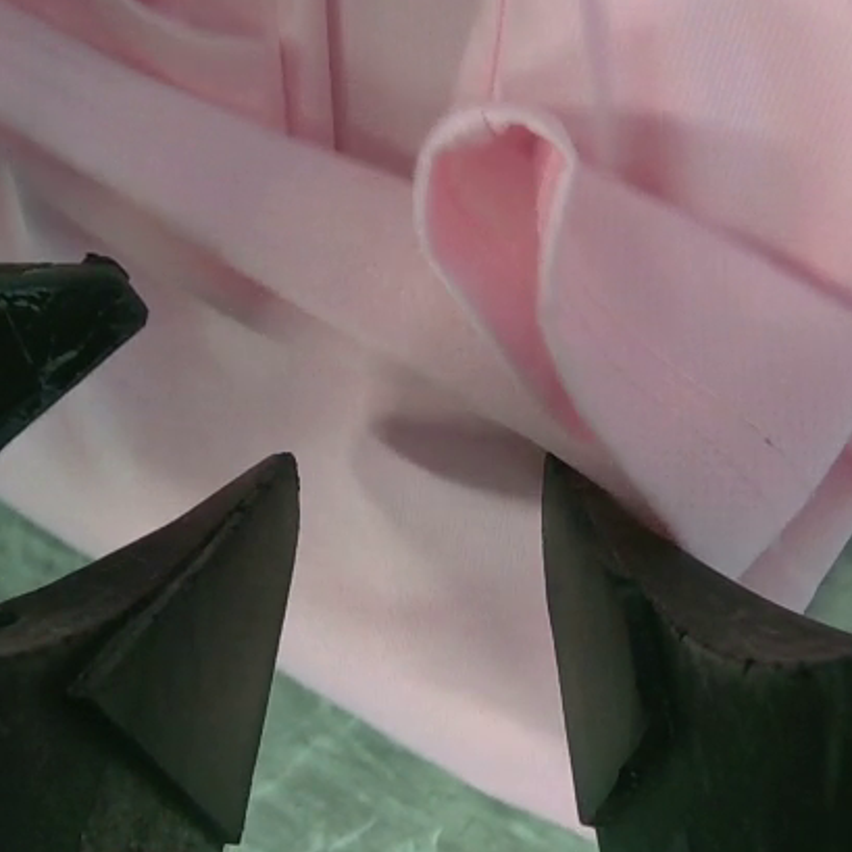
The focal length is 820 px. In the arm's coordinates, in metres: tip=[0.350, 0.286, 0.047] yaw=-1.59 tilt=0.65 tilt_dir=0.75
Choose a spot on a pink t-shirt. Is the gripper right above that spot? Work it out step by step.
Pink t-shirt: pixel (265, 80)
Spot straight below the gripper: (452, 442)
Offset right in the picture ≈ -0.041 m
Offset up in the picture ≈ 0.065 m
Picture right, in the arm's axes = (cos(yaw), sin(yaw)) = (cos(-1.59), sin(-1.59)) = (-0.019, -1.000)
Picture up, in the arm's axes = (-sin(yaw), cos(yaw)) = (1.000, -0.019)
Move = offset right × picture right + offset up × picture up = -0.041 × (-0.019, -1.000) + 0.065 × (1.000, -0.019) = (0.066, 0.040) m
Goal = tip + move = (0.350, 0.286) + (0.066, 0.040) = (0.416, 0.326) m
Distance to move = √(0.066² + 0.040²) = 0.077 m
Lined up (within 0.02 m)? 0.077 ≥ 0.02, so no
